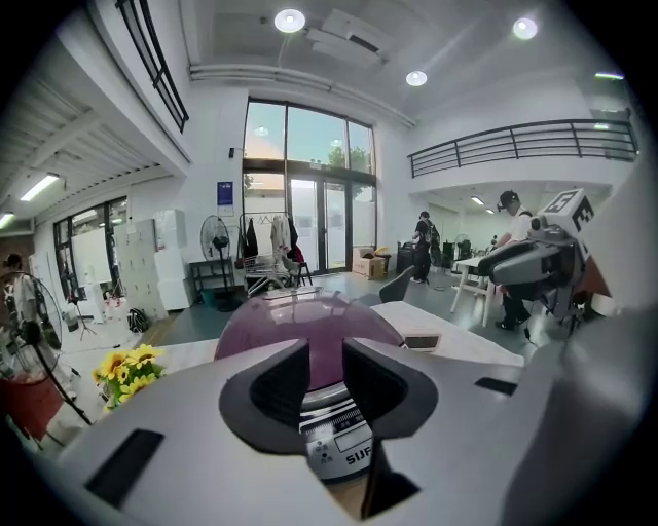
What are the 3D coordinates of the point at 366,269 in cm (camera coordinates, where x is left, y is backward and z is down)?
(-102.1, -370.1, 14.8)

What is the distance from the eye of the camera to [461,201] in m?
4.208

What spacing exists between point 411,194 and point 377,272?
3.112 m

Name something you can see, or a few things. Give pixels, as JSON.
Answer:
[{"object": "pedestal fan", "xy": [214, 234]}, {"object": "railed mezzanine", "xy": [524, 135]}]

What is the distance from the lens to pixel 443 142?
10.024ft

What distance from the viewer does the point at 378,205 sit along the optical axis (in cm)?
427.0

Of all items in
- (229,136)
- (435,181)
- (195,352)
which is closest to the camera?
(195,352)

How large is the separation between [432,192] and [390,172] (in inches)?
61.88

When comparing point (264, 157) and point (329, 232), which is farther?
point (329, 232)

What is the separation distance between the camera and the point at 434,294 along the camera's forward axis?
257.8 centimetres

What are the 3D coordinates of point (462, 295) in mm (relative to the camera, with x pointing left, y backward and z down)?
(-2624, -2363, 607)

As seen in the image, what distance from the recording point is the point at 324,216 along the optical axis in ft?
12.228

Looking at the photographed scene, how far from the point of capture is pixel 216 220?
2.474 metres

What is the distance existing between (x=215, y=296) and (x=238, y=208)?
167.0cm

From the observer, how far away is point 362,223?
4265mm

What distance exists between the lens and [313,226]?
3675 mm

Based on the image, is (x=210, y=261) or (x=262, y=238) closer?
(x=210, y=261)

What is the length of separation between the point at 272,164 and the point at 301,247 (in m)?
1.975
